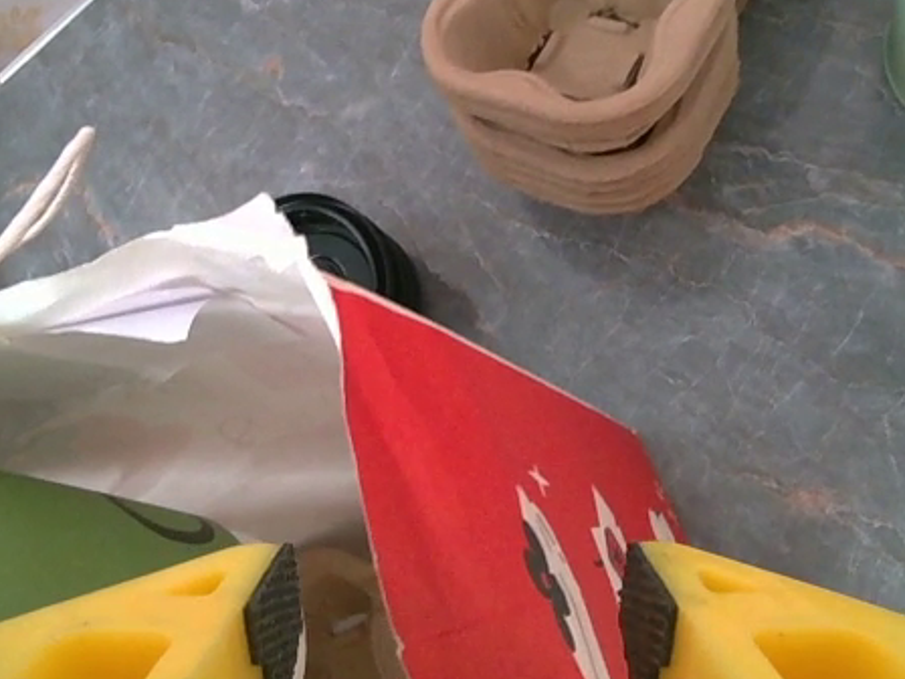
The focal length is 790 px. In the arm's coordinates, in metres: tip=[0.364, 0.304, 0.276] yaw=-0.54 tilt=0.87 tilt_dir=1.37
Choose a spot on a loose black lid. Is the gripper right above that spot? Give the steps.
Loose black lid: pixel (338, 239)
Where the gripper would land: (692, 573)
Offset right in the picture ≈ -0.142 m
Offset up in the picture ≈ 0.149 m
Picture right, in the arm's axes = (cos(yaw), sin(yaw)) = (cos(-0.54), sin(-0.54)) = (0.858, -0.514)
Picture up, in the arm's axes = (-sin(yaw), cos(yaw)) = (0.514, 0.858)
Move = offset right × picture right + offset up × picture up = -0.142 × (0.858, -0.514) + 0.149 × (0.514, 0.858) = (-0.045, 0.201) m
New position = tip + move = (0.364, 0.304) + (-0.045, 0.201) = (0.319, 0.505) m
Distance to move = √((-0.045)² + 0.201²) = 0.206 m
Lined up (within 0.02 m)? 0.206 ≥ 0.02, so no
